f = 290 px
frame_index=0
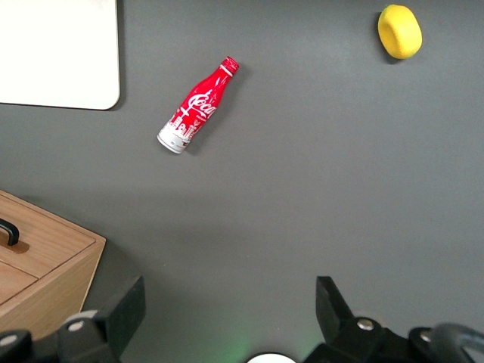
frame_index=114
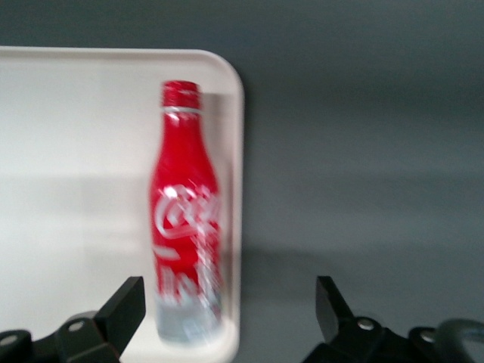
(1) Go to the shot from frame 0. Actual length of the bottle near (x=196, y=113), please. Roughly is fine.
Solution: Estimated 19 cm.
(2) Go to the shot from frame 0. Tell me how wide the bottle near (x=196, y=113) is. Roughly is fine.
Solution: Around 5 cm across.
